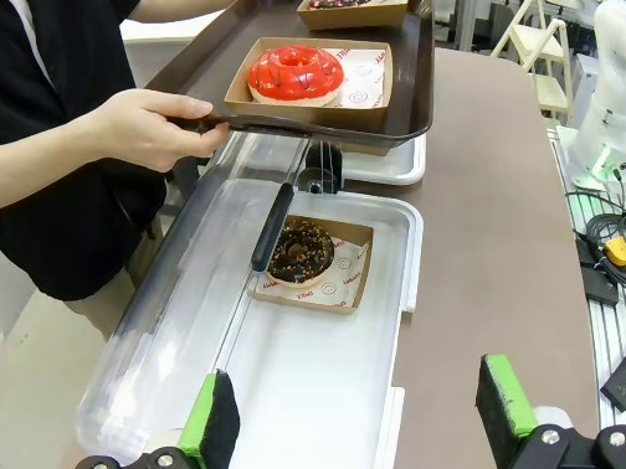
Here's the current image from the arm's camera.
Camera distance of the surface at x=13, y=214? [meters] 0.533
Does the surface at x=615, y=354 lie beyond 1 m of the camera? no
How far does the surface at x=188, y=252 lie from the point of view of this shot? [meters] 0.579
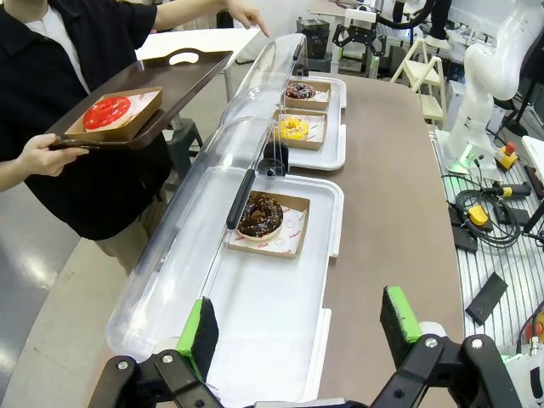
Camera distance of the surface at x=316, y=294? [meters] 0.485
Does the surface at x=324, y=36 lie beyond 5 m of the camera? no
How far does the surface at x=450, y=354 lie from the point of view of this shot? [meters] 0.085
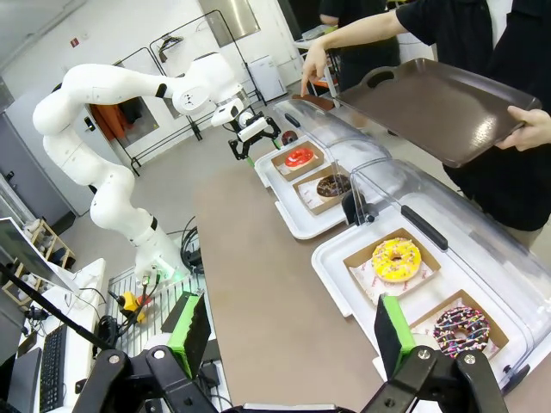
Camera distance of the surface at x=123, y=334? [meters] 0.894
Does the surface at x=283, y=174 lie beyond 0.4 m of the camera? yes
How far does the surface at x=348, y=249 lie from the point of view of this shot? [meters] 0.640
